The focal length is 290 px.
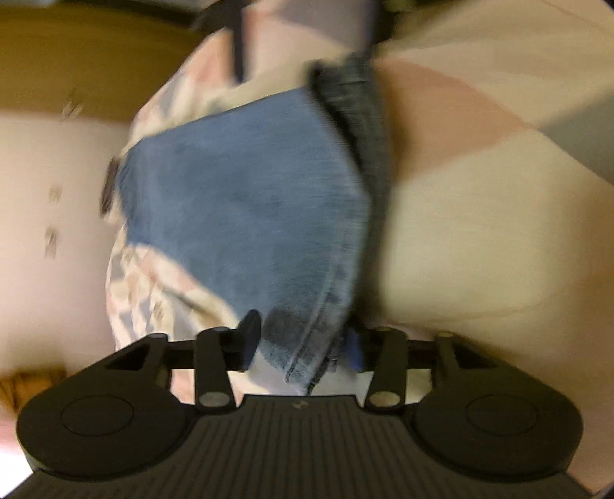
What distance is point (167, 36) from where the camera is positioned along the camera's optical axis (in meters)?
1.451

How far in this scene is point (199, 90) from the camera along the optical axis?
0.306 meters

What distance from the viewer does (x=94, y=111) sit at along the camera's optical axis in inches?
51.67

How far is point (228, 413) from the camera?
58 mm

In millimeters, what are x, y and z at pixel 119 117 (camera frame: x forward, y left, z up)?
(1439, 1200, 844)

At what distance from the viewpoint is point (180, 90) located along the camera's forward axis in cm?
36.6

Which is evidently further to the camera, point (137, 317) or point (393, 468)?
point (137, 317)

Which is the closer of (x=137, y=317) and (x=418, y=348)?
(x=418, y=348)

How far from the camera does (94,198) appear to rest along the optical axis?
1.655 metres

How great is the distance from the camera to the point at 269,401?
0.062 metres

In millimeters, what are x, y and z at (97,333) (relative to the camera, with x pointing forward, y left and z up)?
(1837, 1684, -692)

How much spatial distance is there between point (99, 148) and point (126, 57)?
676 mm

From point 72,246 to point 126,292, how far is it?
140.9 centimetres

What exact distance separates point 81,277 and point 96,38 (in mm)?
1697

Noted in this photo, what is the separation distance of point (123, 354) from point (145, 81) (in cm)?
207.7

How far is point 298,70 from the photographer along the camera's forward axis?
0.162 m

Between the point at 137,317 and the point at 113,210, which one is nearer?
the point at 137,317

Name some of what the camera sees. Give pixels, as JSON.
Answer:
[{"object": "patterned bedspread", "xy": [462, 215]}, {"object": "blue denim garment", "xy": [244, 200]}]
